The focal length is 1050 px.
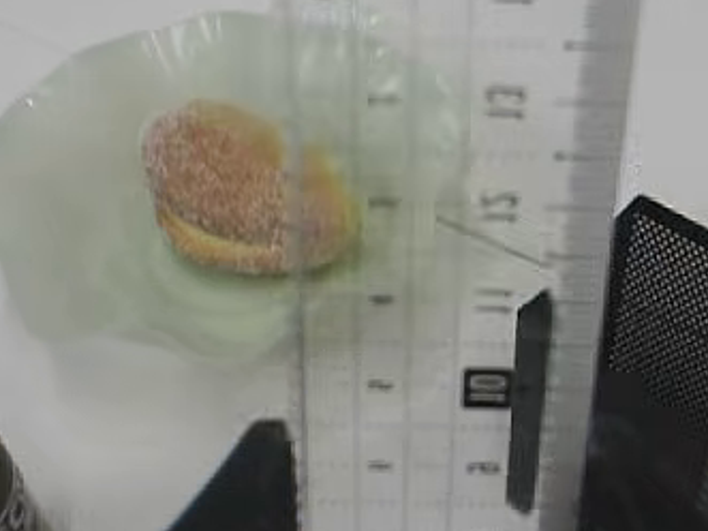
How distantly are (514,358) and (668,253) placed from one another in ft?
0.916

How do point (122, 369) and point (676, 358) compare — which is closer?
point (676, 358)

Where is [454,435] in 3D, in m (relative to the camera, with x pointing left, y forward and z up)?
(-0.010, 0.107, -0.017)

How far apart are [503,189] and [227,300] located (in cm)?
39.8

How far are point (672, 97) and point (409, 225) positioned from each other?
494 millimetres

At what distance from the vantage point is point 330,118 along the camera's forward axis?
9.4 cm

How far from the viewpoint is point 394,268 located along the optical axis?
0.324ft

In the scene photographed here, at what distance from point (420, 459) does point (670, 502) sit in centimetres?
2.6

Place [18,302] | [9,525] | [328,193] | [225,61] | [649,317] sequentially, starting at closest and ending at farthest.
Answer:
[328,193] → [9,525] → [649,317] → [18,302] → [225,61]

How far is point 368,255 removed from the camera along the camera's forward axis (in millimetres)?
99

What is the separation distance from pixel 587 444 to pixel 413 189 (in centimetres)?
3.5

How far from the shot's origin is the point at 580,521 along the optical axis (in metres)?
0.111

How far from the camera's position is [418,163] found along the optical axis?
0.309 feet

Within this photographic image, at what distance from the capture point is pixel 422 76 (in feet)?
0.299

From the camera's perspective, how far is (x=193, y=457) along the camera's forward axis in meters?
0.430

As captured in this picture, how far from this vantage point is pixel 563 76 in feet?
0.295

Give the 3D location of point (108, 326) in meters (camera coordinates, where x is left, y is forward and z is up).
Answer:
(0.101, 0.446, -0.025)

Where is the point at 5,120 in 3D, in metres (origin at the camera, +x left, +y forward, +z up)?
(0.164, 0.514, 0.069)

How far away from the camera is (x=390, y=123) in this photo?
0.306 ft

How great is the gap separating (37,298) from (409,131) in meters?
0.373

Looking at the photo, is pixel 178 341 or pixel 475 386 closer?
pixel 475 386

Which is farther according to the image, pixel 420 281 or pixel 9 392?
pixel 9 392

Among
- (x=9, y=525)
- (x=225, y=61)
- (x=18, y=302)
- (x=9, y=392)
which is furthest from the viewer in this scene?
(x=225, y=61)
